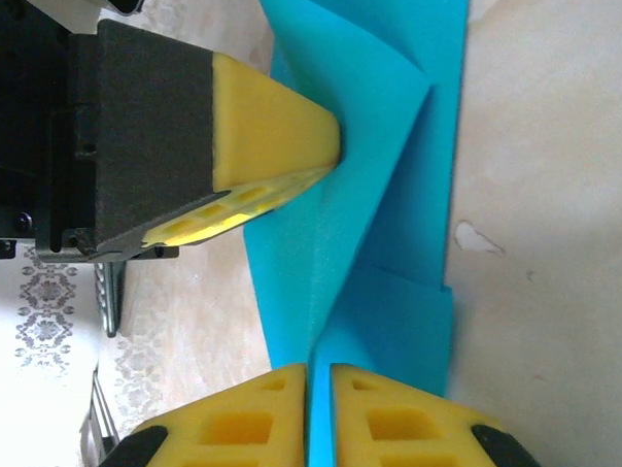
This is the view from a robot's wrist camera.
Input: If the jaws kept going straight ahead, would they pass within 3 centimeters of the paper at pixel [392, 187]?
Output: No.
